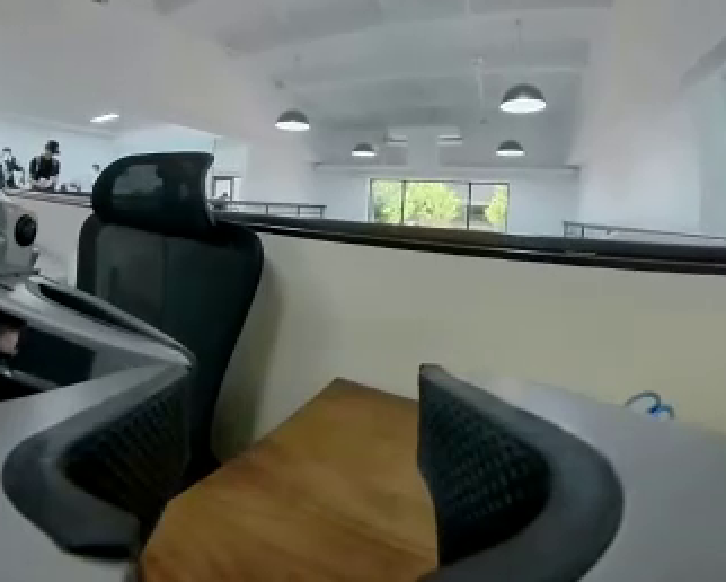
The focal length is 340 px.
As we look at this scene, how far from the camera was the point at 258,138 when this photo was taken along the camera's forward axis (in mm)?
4608

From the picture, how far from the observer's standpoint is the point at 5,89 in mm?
2394

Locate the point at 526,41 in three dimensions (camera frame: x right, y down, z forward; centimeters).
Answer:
(193.3, -258.3, 301.5)

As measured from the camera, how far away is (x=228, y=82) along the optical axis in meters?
4.143

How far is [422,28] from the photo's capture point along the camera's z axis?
119.35 inches

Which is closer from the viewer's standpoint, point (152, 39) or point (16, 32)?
point (16, 32)

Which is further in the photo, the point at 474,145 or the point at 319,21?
the point at 474,145

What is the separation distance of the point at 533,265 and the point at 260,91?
5.177m

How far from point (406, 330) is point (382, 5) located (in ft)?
11.952

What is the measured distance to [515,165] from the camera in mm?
4278

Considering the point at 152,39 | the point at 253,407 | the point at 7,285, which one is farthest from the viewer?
the point at 152,39

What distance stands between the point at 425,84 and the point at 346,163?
5.144ft

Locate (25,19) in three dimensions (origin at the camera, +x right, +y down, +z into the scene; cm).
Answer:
(-362.5, -275.6, 179.7)

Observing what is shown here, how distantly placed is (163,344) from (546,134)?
509.8cm

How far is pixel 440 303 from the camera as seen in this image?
56.7cm

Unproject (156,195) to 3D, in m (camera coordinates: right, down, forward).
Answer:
(-0.415, -0.180, 0.590)

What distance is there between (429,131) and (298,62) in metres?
2.055

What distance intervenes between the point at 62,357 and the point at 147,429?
0.074 metres

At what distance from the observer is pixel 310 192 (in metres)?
4.703

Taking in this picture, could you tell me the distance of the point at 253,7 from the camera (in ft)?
9.206

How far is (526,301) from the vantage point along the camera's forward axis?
51.9cm

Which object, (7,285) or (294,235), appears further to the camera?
(294,235)

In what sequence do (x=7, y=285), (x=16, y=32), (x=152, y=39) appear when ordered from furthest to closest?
(x=152, y=39) > (x=16, y=32) > (x=7, y=285)
